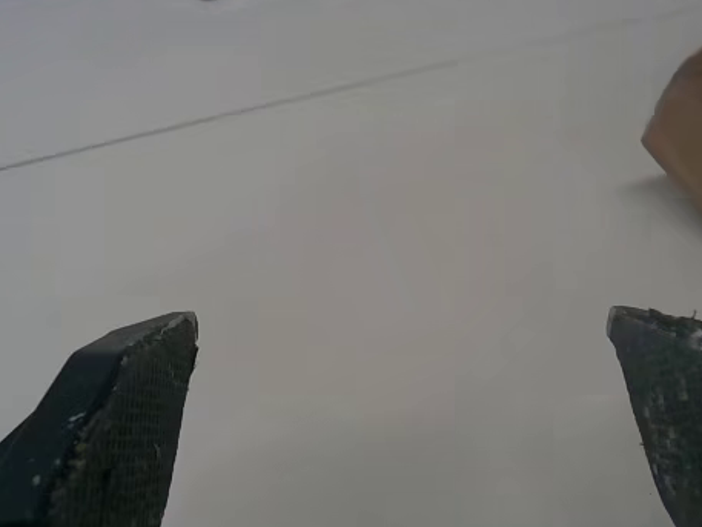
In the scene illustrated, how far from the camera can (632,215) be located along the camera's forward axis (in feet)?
0.627

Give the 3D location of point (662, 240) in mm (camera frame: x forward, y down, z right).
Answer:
(184, -7, 95)

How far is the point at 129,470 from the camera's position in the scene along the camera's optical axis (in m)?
0.073

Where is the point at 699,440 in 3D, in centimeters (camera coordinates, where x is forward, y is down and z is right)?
(7.5, 2.2, 4.4)

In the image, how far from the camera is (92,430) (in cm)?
6.5

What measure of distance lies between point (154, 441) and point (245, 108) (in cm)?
24.2

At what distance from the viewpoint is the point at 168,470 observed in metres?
0.086

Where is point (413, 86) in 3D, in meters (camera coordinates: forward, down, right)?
(0.286, -0.083, 0.030)

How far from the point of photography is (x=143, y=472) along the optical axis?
0.253 feet

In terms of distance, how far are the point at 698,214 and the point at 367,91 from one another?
15.7 cm

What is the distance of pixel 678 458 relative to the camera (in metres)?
0.080

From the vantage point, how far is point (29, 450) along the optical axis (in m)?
0.062

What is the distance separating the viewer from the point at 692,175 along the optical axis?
179mm

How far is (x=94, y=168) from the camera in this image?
280 mm
